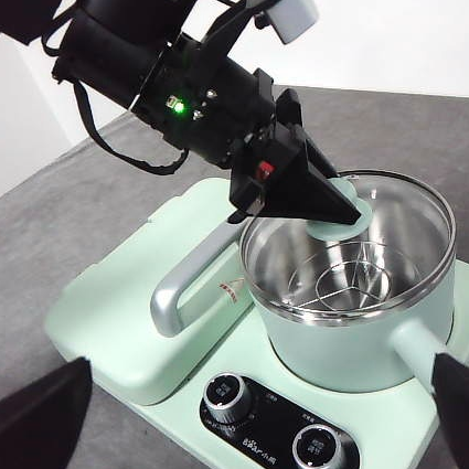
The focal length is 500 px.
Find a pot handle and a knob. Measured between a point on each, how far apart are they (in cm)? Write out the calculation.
Pot handle: at (418, 347), depth ≈ 31.4 cm
Knob: at (226, 394), depth ≈ 37.5 cm
Difference across the image ≈ 13.4 cm
Depth difference = 37.5 - 31.4 = 6.1 cm
Distance = √(difference across the image² + depth difference²) = √(13.4² + 6.1²) = 14.7 cm
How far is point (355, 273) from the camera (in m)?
0.396
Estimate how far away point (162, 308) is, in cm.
40.0
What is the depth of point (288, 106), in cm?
34.7
